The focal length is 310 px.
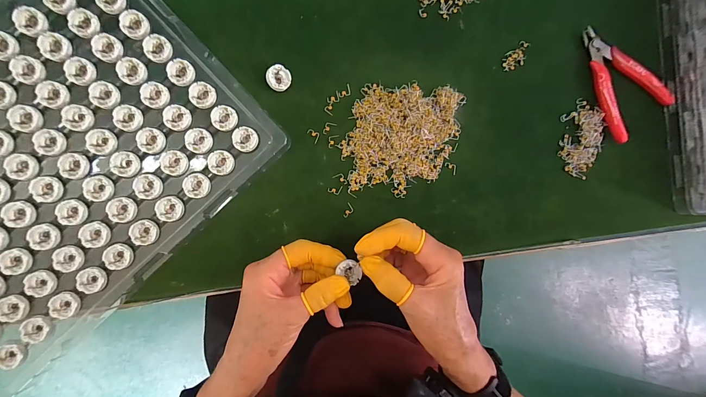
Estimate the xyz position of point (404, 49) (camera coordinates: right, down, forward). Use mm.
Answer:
(53, -152, 315)

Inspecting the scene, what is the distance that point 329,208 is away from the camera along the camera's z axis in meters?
0.313

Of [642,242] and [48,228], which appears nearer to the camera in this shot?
[48,228]

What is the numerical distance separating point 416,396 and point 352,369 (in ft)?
0.413

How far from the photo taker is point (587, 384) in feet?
3.731

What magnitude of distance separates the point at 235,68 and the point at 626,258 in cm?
142.9

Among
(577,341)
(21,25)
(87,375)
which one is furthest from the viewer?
(577,341)

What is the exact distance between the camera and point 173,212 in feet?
0.946

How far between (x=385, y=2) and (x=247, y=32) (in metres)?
0.140

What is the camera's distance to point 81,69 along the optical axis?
27.5 cm

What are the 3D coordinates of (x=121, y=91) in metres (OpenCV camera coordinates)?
(-0.210, -0.097, 0.281)

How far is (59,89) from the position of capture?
10.78 inches

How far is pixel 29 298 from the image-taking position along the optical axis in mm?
276

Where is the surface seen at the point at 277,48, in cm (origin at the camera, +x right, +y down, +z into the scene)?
(-7.3, -14.5, 29.9)

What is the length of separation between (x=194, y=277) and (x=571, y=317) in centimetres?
128.0

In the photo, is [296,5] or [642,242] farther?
[642,242]

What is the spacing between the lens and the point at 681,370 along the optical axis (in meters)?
1.154

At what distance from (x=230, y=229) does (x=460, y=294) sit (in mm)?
218

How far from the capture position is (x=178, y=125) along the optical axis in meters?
0.287

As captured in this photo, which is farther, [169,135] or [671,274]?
[671,274]

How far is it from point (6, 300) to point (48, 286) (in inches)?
1.41

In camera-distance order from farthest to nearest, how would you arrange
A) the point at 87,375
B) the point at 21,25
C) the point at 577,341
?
the point at 577,341 > the point at 87,375 > the point at 21,25

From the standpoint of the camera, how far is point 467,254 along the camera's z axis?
1.078ft
